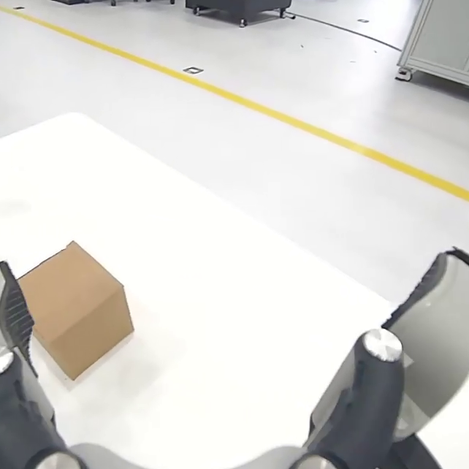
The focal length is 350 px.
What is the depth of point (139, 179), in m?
0.56
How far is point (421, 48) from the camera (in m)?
2.48
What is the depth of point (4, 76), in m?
2.47
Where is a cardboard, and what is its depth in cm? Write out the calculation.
Pixel: (79, 307)
Opposite edges: (40, 264), (110, 349)
Size in pixels = sqrt((110 - 40)^2 + (349 - 264)^2) = 110 px
True size ≈ 10.9 cm
Distance from the camera = focal length * true size / size in pixels = 350 * 10.9 / 110 = 34.7 cm
